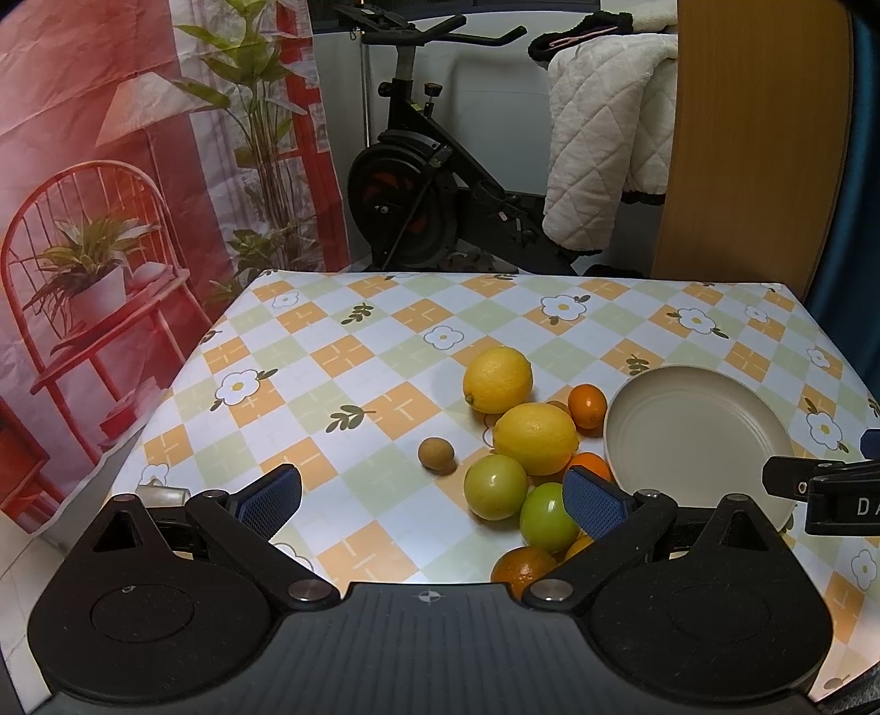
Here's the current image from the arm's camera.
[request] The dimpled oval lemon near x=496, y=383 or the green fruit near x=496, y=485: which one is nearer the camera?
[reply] the green fruit
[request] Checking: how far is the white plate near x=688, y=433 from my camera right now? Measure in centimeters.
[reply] about 32.0 centimeters
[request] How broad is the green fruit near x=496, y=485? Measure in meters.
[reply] about 0.045 meters
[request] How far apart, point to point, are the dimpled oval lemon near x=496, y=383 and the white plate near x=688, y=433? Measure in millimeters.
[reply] about 188 millimeters
